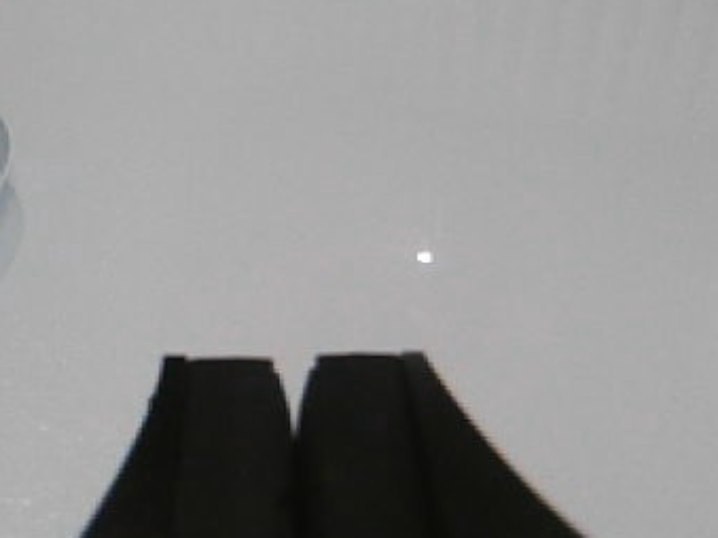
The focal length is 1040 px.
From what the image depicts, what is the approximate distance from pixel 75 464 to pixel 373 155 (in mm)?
223

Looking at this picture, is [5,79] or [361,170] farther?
[5,79]

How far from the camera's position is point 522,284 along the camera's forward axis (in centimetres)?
42.2

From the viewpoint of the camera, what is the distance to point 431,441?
0.096 meters

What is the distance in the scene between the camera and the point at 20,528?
0.310 meters

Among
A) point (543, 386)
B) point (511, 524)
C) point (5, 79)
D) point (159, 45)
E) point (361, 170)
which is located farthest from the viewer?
point (159, 45)

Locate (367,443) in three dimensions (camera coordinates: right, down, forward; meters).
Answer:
(0.001, 0.016, 0.099)

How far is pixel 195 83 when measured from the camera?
543mm

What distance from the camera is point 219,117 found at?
0.513 metres

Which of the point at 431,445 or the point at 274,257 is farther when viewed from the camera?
the point at 274,257

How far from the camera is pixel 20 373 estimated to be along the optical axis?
36.0 cm

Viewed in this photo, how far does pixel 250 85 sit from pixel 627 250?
214 millimetres

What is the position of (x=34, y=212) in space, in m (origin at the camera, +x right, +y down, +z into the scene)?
(-0.138, -0.023, 0.437)

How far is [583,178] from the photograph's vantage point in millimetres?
492

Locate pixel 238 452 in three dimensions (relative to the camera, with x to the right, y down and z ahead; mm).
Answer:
(-11, 16, 96)

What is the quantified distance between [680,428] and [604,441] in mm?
28

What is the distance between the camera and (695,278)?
43.5 cm

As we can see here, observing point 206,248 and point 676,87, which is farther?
point 676,87

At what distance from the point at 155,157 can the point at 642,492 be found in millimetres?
257

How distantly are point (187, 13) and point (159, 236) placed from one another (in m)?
0.232

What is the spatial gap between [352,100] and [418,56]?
0.233 ft

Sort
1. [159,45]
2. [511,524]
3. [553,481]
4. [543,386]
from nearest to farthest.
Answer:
1. [511,524]
2. [553,481]
3. [543,386]
4. [159,45]

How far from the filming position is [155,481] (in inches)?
3.60
